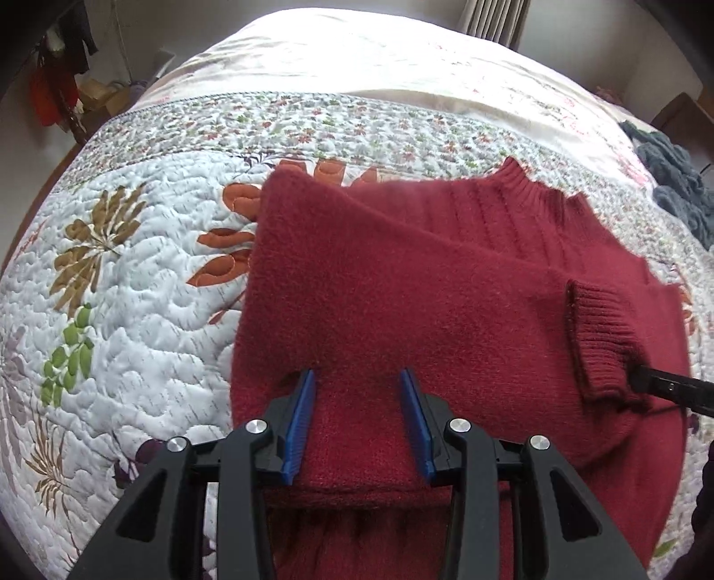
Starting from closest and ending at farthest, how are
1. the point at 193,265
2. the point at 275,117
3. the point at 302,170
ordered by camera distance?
the point at 193,265
the point at 302,170
the point at 275,117

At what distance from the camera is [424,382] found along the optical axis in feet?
0.384

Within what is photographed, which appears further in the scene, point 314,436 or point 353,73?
point 353,73

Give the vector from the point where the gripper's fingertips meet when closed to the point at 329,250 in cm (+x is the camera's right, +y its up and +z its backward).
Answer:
(-1.4, 6.1, -0.2)

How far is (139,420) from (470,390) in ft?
0.547

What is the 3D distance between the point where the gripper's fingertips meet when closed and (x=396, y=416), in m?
0.030

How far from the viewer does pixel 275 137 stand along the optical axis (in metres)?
0.217

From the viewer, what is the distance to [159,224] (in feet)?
0.487

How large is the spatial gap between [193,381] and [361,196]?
158 millimetres

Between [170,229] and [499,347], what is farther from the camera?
[170,229]

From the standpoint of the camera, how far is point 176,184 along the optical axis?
168mm

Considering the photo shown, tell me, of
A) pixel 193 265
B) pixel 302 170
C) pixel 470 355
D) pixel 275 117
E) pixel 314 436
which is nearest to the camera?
pixel 314 436

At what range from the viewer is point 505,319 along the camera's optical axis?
0.133 meters

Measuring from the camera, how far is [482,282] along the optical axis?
5.54 inches

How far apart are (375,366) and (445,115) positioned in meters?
0.339

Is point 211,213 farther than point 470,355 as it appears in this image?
Yes

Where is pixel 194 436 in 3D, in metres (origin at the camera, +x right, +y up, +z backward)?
(-0.081, -0.066, -0.107)

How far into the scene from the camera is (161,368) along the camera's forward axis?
0.378 feet

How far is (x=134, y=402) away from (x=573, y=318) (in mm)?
256

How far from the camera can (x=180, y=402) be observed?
0.368ft

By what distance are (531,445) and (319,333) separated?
94mm

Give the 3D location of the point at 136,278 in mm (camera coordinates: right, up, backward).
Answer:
(-138, 16, -130)

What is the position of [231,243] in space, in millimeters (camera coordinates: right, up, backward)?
(-79, 38, -157)

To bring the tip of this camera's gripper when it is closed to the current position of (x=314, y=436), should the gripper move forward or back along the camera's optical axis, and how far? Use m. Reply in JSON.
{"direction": "back", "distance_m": 0.029}

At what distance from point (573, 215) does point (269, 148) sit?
0.304 meters

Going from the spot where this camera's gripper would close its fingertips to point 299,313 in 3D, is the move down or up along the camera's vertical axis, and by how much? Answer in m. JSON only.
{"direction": "up", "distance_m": 0.031}

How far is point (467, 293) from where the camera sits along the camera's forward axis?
136mm
